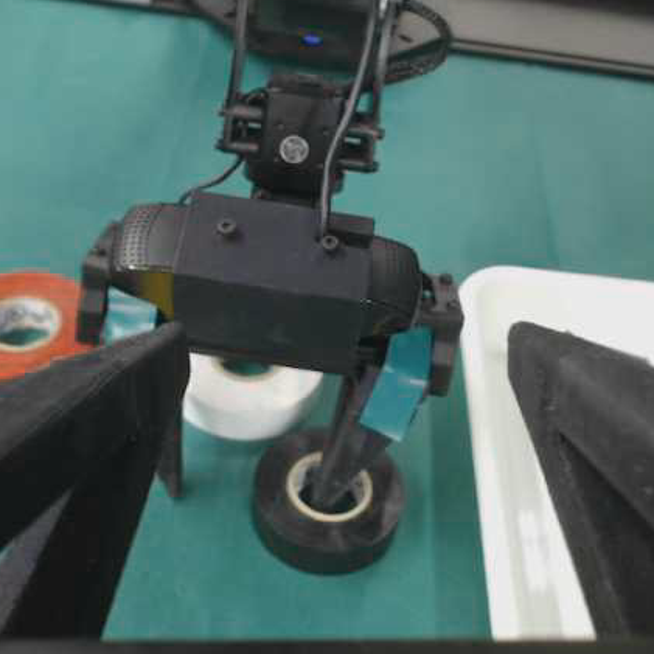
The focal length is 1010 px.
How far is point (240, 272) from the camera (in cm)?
30.4
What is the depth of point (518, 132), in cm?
67.6
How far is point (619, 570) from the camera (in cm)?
12.0
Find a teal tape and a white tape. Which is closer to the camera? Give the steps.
Teal tape: pixel (401, 384), depth ≈ 34.6 cm
White tape: pixel (233, 406), depth ≈ 43.7 cm
Compare the depths: 34.6 < 43.7
Answer: teal tape
